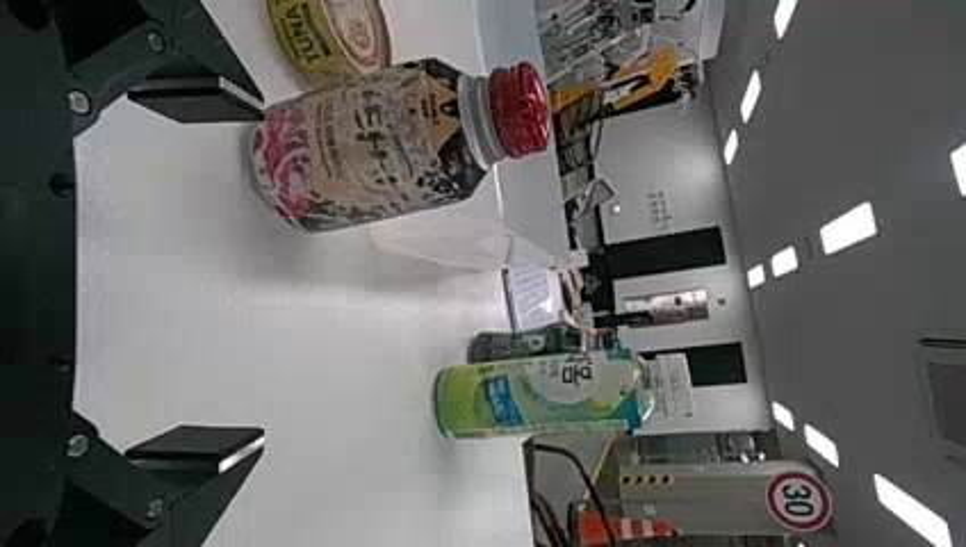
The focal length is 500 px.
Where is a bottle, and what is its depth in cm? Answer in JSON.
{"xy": [377, 149], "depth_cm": 20.4}
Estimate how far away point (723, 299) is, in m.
6.190
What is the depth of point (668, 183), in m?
6.315
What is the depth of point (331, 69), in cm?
27.6
